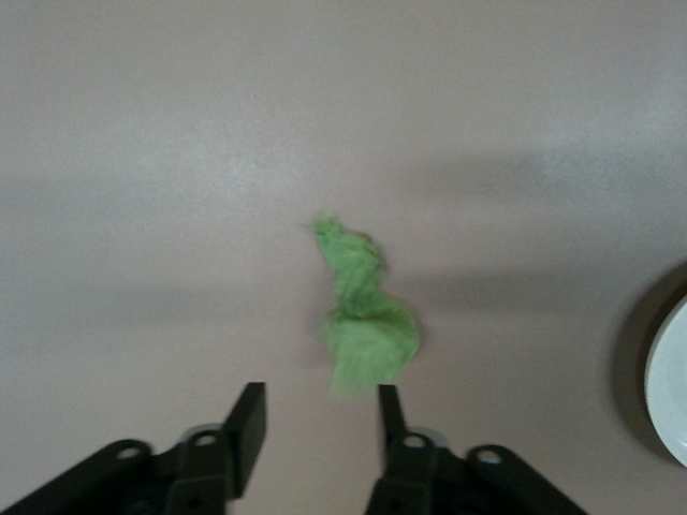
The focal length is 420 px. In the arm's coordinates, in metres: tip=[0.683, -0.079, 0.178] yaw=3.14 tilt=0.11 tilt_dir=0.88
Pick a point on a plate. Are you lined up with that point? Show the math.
Plate: pixel (667, 364)
Where the gripper would land: (348, 301)
Offset right in the image ≈ 0.254 m
Offset up in the image ≈ -0.052 m
Image right, in the arm's axes = (cos(yaw), sin(yaw)) = (cos(3.14), sin(3.14)) = (-1.000, 0.002)
Image up, in the arm's axes = (-sin(yaw), cos(yaw)) = (-0.002, -1.000)
Move = offset right × image right + offset up × image up = 0.254 × (-1.000, 0.002) + (-0.052) × (-0.002, -1.000) = (-0.254, 0.053) m
New position = tip + move = (0.683, -0.079) + (-0.254, 0.053) = (0.429, -0.026) m
Distance to move = √((-0.254)² + 0.053²) = 0.259 m
Lined up (within 0.02 m)? 0.259 ≥ 0.02, so no
